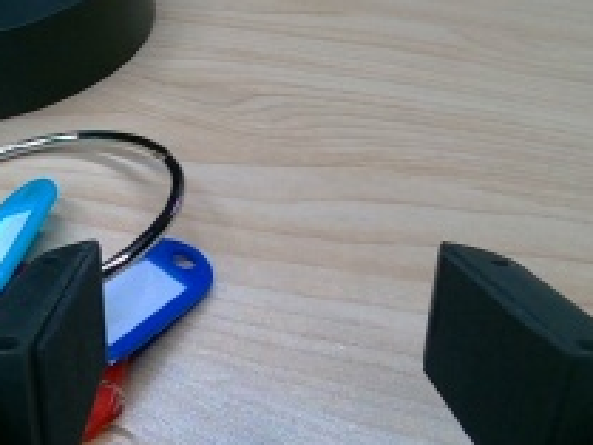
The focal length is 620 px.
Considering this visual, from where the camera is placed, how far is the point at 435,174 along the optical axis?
194 millimetres

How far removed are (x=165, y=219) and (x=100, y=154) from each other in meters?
0.065

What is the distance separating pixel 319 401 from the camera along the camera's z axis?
0.442ft

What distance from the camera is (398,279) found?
16.2cm

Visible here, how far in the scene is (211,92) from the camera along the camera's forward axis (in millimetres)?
220

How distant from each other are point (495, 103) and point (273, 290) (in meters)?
0.115

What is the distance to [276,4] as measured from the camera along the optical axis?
271 mm

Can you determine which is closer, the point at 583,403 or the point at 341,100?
the point at 583,403

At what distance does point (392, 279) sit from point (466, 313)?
0.229 feet

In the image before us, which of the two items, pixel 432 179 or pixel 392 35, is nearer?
pixel 432 179

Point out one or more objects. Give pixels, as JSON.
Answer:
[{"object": "steel ring", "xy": [140, 196]}]

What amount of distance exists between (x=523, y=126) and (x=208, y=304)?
12.6 cm

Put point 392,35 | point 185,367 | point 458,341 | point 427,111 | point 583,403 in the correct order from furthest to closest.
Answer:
1. point 392,35
2. point 427,111
3. point 185,367
4. point 458,341
5. point 583,403

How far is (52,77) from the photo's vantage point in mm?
204

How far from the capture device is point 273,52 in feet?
0.795

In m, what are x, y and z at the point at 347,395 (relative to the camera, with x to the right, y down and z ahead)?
(0.011, 0.038, 0.136)

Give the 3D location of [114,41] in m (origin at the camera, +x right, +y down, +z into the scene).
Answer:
(-0.065, -0.065, 0.220)

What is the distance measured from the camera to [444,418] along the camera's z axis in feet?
0.441
